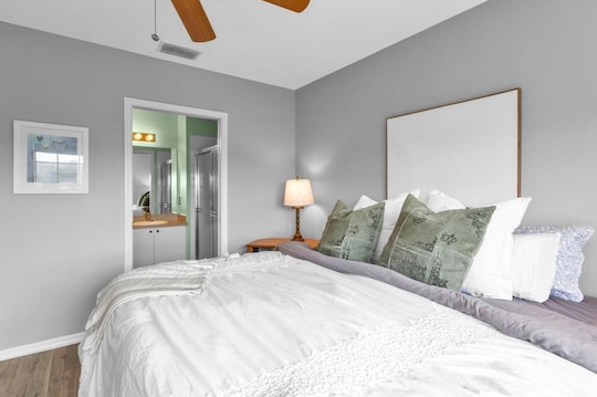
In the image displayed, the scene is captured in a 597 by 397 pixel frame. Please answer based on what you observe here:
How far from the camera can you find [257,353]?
104 cm

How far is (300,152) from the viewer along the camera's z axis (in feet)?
13.4

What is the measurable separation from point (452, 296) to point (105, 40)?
3323 millimetres

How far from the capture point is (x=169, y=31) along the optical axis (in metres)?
2.67

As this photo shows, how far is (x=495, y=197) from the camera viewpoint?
2088 mm

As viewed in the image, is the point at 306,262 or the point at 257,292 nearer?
the point at 257,292

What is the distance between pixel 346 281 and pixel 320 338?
618mm

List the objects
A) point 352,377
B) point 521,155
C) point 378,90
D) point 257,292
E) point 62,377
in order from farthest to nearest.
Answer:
point 378,90, point 62,377, point 521,155, point 257,292, point 352,377

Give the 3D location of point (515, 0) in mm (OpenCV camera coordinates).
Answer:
(1387, -1262, 1983)

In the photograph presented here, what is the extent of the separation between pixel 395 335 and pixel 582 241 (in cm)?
126

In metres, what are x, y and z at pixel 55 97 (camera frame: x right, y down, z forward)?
(-2.05, -0.85, 2.76)

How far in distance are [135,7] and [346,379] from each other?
8.91 ft

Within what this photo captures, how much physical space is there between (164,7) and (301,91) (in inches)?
79.1

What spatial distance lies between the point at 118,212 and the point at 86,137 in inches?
28.3

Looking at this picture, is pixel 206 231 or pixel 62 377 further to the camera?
pixel 206 231

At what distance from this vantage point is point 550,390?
859 mm

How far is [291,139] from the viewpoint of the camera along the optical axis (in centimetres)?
414

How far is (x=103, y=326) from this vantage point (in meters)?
1.51

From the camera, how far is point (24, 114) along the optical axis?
2.64 meters

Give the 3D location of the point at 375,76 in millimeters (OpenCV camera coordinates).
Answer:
(732, -1154, 3006)

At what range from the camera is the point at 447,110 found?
2375mm

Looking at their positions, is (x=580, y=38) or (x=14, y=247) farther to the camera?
(x=14, y=247)

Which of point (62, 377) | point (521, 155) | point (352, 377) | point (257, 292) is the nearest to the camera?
point (352, 377)
